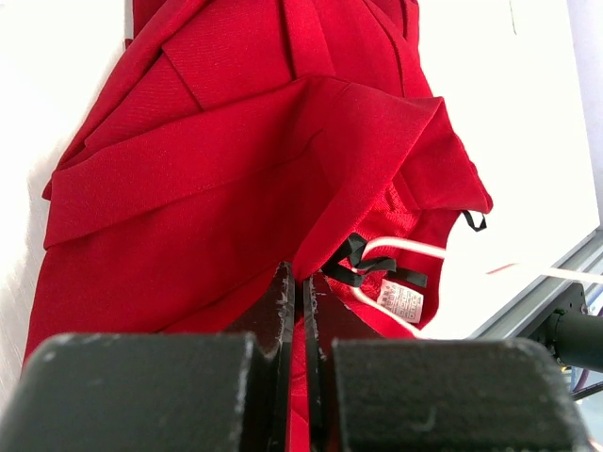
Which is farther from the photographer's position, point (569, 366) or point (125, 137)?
point (569, 366)

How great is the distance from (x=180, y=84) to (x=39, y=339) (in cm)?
12.5

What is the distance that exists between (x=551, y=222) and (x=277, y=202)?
1.475 ft

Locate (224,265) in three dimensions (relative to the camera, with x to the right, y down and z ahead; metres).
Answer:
(-0.043, 0.019, 0.200)

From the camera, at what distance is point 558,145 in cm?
51.5

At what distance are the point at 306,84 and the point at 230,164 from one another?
61 millimetres

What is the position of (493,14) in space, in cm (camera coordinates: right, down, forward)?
(21.8, -24.8, 42.0)

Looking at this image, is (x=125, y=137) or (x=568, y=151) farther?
(x=568, y=151)

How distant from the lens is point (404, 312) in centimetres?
25.8

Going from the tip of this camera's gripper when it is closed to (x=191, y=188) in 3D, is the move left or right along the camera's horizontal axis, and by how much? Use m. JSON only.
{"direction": "left", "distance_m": 0.053}

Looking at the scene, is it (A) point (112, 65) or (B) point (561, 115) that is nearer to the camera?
(A) point (112, 65)

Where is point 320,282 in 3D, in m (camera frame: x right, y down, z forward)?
(0.005, 0.017, 0.119)

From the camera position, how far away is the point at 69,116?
173 mm

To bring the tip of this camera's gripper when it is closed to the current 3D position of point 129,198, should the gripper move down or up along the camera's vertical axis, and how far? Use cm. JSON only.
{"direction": "up", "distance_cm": 3.2}

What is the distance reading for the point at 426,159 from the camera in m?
0.24

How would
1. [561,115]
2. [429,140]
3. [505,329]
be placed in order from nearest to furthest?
1. [429,140]
2. [505,329]
3. [561,115]

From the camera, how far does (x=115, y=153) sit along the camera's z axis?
15.9cm

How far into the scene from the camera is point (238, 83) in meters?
0.18

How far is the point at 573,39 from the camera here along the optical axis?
56.0 centimetres

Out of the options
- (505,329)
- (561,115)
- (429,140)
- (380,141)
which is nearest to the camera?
(380,141)

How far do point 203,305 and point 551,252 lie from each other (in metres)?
0.48

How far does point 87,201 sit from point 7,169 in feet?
0.12

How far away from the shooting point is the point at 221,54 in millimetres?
172

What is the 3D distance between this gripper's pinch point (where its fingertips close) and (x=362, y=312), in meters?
0.12

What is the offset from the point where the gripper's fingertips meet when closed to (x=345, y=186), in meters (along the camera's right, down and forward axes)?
(0.019, -0.035, 0.003)

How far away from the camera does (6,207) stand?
0.517ft

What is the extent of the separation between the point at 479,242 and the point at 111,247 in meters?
0.35
